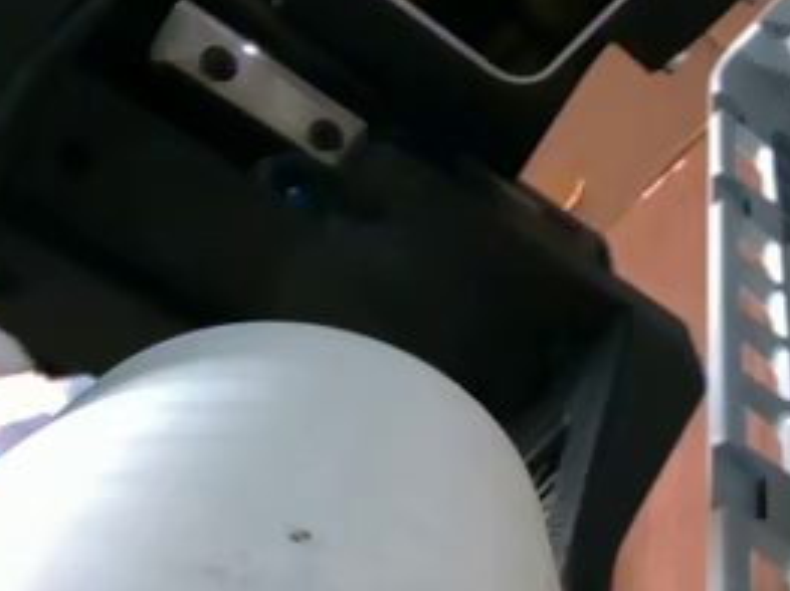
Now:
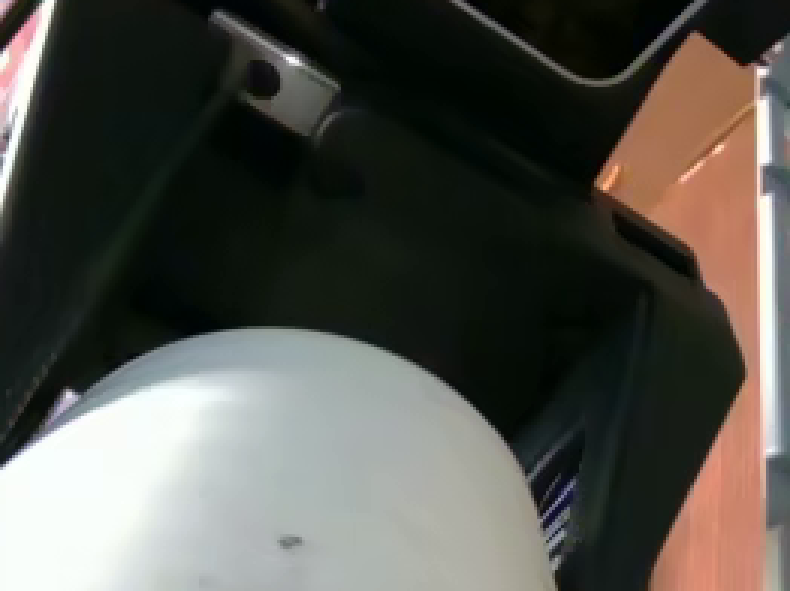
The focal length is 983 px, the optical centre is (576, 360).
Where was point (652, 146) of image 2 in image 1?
[616, 163]
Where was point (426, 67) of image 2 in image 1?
[375, 67]
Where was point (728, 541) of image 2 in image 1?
[686, 537]
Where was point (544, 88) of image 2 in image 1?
[478, 85]
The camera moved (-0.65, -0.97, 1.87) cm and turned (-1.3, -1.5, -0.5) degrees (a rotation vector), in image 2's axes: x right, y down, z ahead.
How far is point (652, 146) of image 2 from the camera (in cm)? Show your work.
In image 1: (616, 163)
Lens distortion: small
With the camera's turn undone = (616, 163) rotated by (1.3, 1.5, 0.5) degrees = (644, 140)
Parallax in x = 644 - 652 = -8 px, too small to triangulate
Depth: about 85.8 cm
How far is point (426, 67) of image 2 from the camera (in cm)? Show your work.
In image 1: (375, 67)
Lens distortion: small
With the camera's turn undone = (375, 67) rotated by (1.3, 1.5, 0.5) degrees = (403, 42)
Parallax in y = 42 - 67 = -25 px
Pixels from centre = 42 - 360 = -318 px
Depth = (focal length * move down - pixels from centre * move ahead) / parallax = (983 * (-0.97) - (-318) * 1.87) / (-25) = (-953.51 - (-594.66)) / (-25) = -358.85 / (-25) = 14.4 cm
